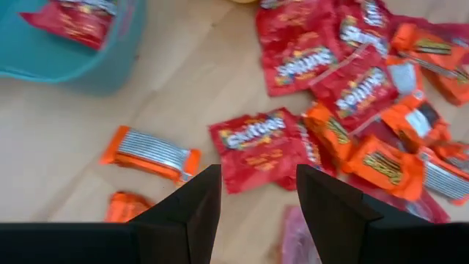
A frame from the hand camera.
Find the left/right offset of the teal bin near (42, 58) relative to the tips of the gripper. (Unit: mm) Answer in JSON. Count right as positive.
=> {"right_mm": -188}
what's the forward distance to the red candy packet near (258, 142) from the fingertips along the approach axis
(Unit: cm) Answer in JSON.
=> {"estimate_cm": 10.8}
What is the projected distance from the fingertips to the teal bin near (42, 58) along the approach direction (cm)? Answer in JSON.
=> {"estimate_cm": 12.8}
